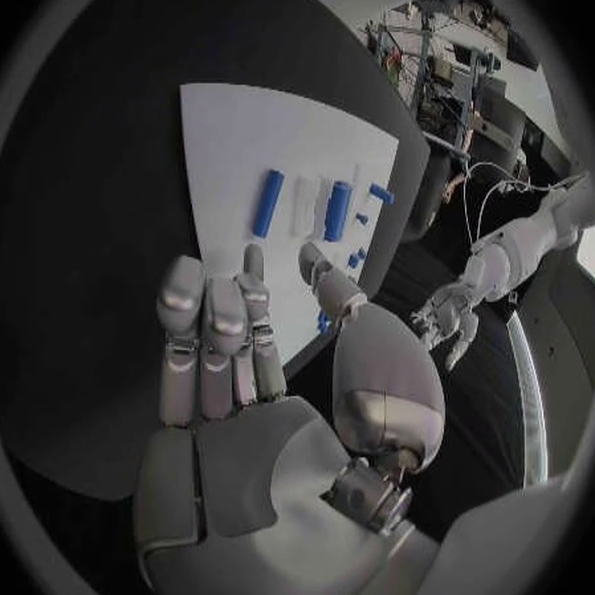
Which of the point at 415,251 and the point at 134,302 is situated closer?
the point at 134,302

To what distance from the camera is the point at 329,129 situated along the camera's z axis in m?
0.16

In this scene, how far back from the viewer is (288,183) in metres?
0.16

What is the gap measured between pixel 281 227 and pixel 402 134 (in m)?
0.33

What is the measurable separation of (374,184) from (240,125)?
0.782ft

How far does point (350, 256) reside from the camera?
1.139ft

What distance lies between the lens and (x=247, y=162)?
0.12 metres

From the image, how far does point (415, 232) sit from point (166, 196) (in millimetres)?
1572

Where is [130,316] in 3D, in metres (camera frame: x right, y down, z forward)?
(-0.147, 0.014, 0.113)

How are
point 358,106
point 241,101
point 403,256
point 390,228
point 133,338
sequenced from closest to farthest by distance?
point 241,101
point 133,338
point 358,106
point 390,228
point 403,256

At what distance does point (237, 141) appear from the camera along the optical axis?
0.11m

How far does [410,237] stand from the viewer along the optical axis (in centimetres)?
123.6

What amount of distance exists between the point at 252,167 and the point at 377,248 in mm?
457

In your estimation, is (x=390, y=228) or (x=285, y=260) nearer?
(x=285, y=260)

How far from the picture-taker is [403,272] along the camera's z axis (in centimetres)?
180.8

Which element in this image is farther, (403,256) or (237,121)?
(403,256)

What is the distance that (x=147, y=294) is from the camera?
11.9cm

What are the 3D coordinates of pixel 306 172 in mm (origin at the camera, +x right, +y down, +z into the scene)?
(11, -107, 172)

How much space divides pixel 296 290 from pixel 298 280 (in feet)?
0.05

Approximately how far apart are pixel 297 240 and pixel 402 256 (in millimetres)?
2270

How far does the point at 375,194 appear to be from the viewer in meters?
0.27

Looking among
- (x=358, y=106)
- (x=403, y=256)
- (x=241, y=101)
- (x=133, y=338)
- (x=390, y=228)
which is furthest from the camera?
(x=403, y=256)

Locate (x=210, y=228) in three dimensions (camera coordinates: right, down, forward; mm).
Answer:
(-72, -46, 132)
